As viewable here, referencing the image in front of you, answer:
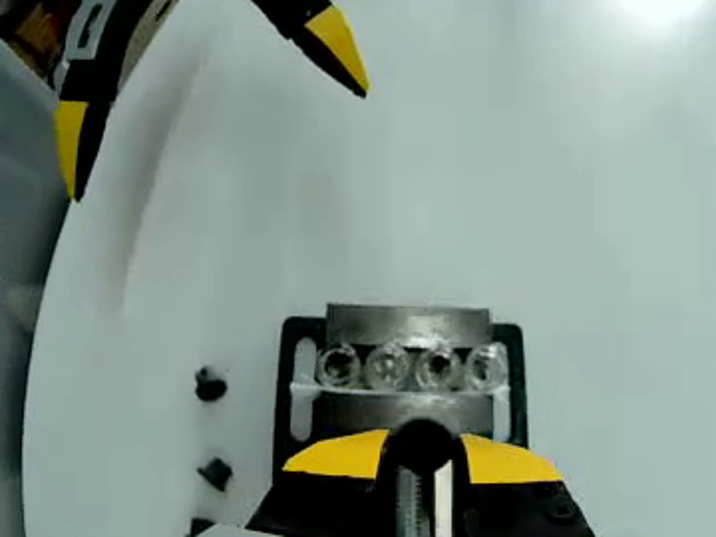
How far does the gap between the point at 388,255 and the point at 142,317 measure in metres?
0.16

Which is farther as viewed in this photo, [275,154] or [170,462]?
[275,154]

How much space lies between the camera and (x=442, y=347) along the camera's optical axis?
183mm

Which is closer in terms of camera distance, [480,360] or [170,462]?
[480,360]

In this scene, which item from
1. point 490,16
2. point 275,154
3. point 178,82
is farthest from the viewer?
point 490,16

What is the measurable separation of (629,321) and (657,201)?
0.11 meters

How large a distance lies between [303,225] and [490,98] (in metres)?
0.18

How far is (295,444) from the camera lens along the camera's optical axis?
0.21 m

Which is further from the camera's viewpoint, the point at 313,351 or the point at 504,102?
the point at 504,102

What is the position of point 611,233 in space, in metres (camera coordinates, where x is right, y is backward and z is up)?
(0.177, -0.257, 0.022)

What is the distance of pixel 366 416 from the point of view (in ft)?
0.58

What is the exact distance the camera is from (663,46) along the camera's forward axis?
0.35m

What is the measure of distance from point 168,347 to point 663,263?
33.8 cm

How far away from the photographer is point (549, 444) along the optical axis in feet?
0.68

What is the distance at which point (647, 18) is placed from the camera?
369 mm

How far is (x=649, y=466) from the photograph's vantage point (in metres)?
0.20

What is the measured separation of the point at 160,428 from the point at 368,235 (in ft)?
0.57

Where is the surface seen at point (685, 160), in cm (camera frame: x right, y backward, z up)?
(28.7, -28.2, 9.3)

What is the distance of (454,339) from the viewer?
189 millimetres

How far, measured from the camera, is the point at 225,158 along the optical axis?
0.935 feet

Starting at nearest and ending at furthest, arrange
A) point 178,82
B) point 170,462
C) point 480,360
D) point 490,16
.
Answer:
point 480,360 → point 170,462 → point 178,82 → point 490,16

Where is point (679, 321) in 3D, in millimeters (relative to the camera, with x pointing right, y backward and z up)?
(220, -230, -42)

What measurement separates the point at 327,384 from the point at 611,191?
0.805 feet
